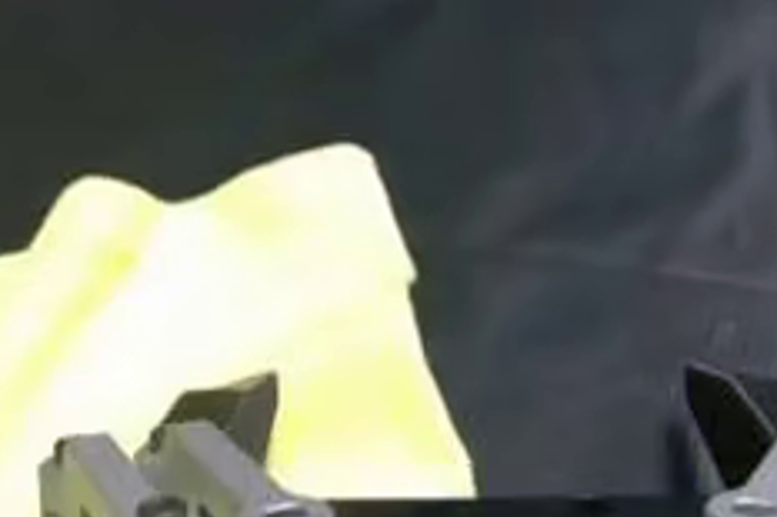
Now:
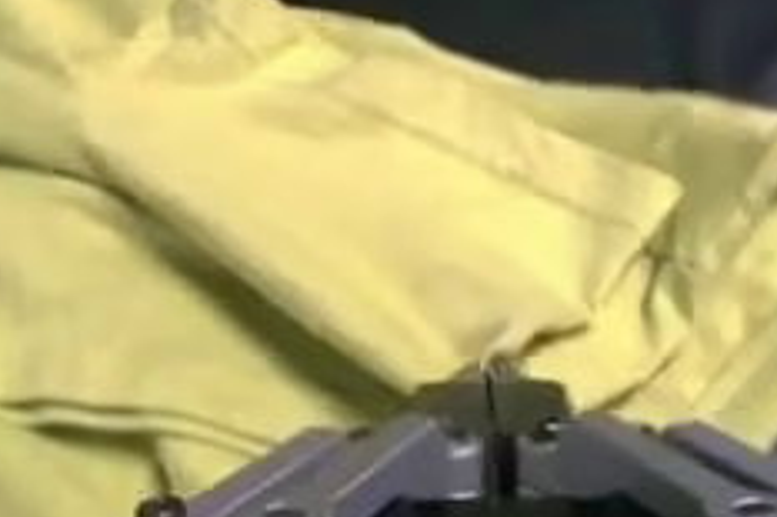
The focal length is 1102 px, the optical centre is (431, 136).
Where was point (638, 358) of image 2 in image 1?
out of view
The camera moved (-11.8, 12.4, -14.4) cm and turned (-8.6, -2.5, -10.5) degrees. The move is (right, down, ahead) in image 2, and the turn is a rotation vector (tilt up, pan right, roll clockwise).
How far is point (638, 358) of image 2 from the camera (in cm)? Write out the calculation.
Match in image 1: out of view, so can't triangulate
Depth ≈ 27.2 cm
